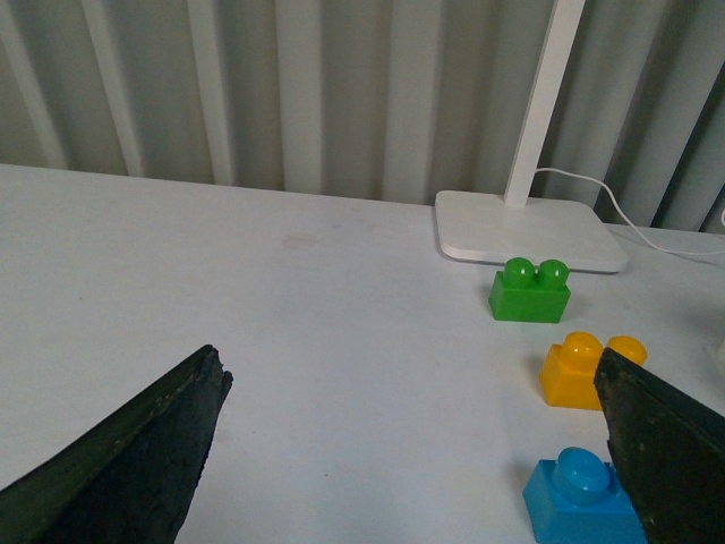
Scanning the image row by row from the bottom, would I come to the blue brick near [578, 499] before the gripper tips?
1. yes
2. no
1
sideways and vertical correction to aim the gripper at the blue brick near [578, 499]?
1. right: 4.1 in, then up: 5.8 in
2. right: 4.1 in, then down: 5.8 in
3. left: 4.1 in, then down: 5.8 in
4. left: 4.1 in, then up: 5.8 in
2
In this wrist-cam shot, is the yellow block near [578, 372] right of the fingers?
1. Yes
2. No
1
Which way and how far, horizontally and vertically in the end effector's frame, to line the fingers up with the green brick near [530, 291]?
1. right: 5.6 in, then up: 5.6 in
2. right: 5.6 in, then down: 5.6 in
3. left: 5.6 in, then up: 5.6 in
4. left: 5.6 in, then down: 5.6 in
2
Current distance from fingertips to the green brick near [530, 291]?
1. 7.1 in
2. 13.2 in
2
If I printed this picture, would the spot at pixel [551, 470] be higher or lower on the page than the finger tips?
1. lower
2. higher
1
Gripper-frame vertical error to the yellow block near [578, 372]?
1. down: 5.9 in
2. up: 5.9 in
1
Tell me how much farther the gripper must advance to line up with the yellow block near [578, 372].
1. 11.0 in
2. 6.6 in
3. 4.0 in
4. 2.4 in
2
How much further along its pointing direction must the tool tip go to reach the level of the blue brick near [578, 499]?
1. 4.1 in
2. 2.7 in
2
